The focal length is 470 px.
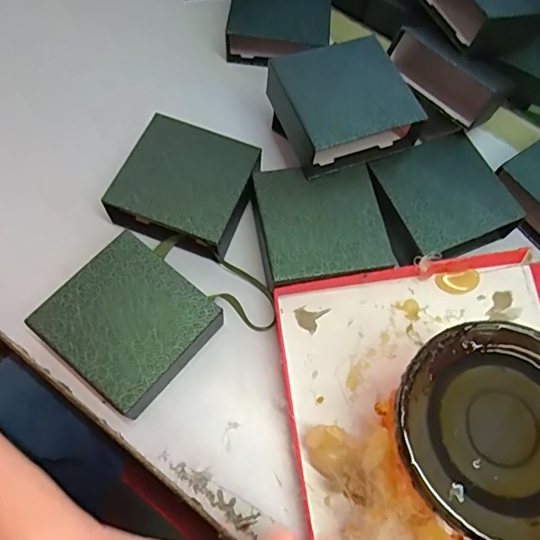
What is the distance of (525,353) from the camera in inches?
10.59

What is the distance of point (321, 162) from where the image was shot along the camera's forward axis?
36.6cm

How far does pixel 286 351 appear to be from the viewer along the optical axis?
0.339 meters

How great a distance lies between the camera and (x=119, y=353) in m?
0.302

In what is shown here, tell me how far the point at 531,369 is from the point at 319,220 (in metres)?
0.166

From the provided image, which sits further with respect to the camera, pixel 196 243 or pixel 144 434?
pixel 196 243

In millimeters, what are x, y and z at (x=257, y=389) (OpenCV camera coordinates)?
(-9, 84, 331)

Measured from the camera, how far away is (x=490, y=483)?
9.81 inches

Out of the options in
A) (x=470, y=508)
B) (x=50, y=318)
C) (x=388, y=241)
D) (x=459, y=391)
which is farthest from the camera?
(x=388, y=241)

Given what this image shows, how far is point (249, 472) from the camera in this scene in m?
0.312

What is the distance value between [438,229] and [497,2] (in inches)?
8.33

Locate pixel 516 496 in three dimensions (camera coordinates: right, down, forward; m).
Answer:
(0.129, 0.118, 0.247)

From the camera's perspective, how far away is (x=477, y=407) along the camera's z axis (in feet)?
0.867

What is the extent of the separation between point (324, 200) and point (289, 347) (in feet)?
0.366

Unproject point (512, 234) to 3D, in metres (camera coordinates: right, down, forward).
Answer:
(0.200, -0.029, 0.389)

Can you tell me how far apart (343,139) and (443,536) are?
0.260 metres

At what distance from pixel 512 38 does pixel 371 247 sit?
0.250 metres

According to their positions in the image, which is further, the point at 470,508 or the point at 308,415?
the point at 308,415

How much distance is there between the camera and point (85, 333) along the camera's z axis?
0.305 metres

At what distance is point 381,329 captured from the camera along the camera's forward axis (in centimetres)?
34.7

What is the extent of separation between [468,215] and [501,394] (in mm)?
147

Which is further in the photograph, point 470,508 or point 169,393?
point 169,393

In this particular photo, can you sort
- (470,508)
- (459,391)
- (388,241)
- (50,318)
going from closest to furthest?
1. (470,508)
2. (459,391)
3. (50,318)
4. (388,241)
